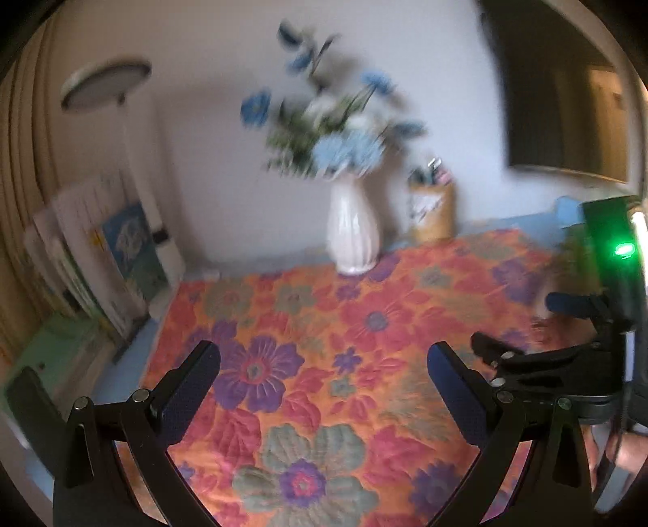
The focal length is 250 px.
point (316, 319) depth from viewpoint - 33.5cm
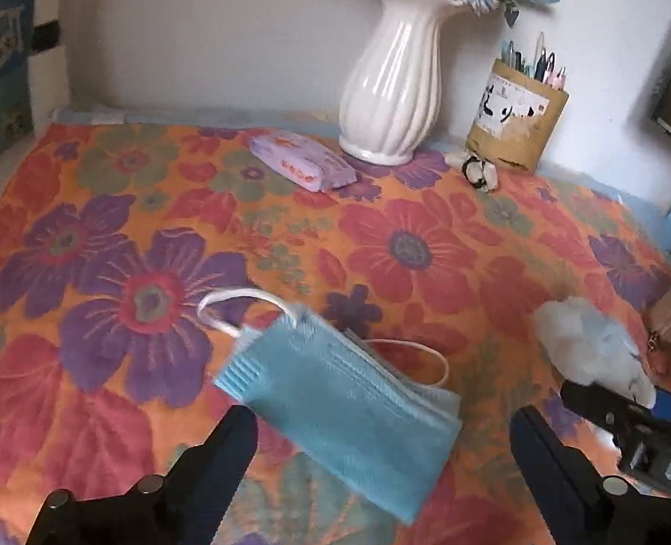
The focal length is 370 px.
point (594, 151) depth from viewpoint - 45.8cm
